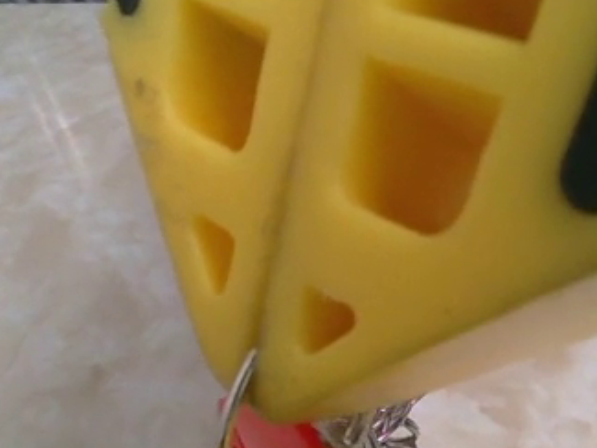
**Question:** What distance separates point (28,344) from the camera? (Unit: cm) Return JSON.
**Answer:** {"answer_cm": 36.9}

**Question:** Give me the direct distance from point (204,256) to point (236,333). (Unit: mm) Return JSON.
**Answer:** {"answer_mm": 7}

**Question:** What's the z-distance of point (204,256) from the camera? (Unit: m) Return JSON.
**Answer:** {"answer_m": 0.063}

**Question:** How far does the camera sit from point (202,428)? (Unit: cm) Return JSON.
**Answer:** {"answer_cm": 31.3}

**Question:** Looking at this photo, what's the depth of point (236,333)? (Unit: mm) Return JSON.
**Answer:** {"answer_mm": 61}

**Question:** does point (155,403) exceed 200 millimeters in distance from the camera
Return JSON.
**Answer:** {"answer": true}

